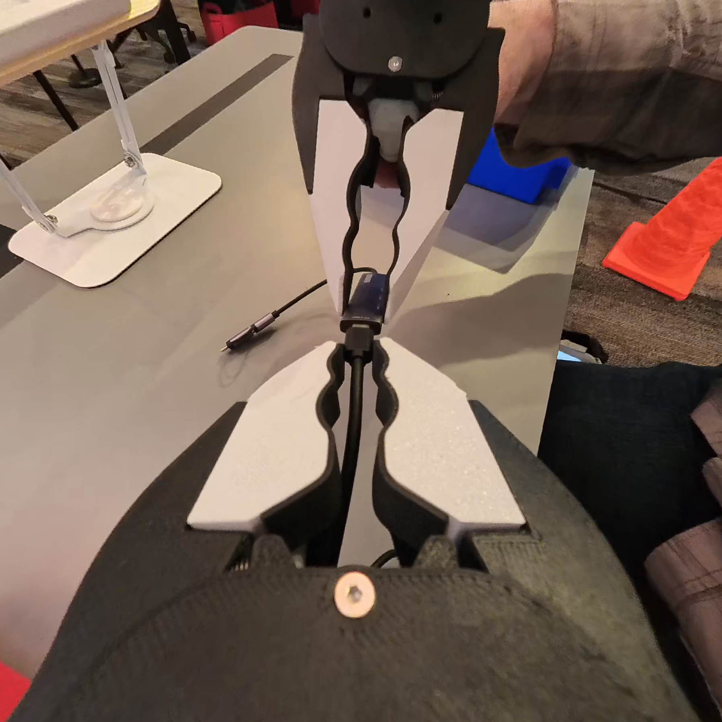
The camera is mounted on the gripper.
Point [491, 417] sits 87 millimeters from the camera.
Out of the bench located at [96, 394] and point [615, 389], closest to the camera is the bench located at [96, 394].
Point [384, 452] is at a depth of 77 millimeters.
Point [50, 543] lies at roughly 225 millimeters from the camera.
